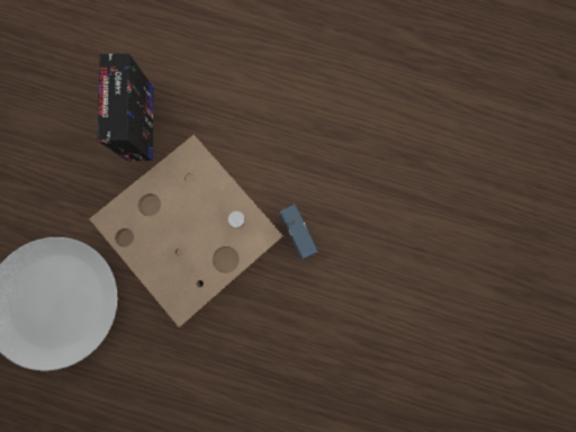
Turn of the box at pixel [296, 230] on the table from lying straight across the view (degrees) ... 65 degrees
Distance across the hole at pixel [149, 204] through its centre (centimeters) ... 3.0 centimetres
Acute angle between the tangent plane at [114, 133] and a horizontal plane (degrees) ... 0 degrees
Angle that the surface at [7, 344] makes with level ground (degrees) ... 26 degrees
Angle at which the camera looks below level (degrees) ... 82 degrees
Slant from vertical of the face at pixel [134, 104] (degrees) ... 0 degrees
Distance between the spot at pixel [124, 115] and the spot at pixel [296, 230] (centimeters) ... 24.7 centimetres
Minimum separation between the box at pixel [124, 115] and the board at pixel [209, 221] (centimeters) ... 1.5 centimetres
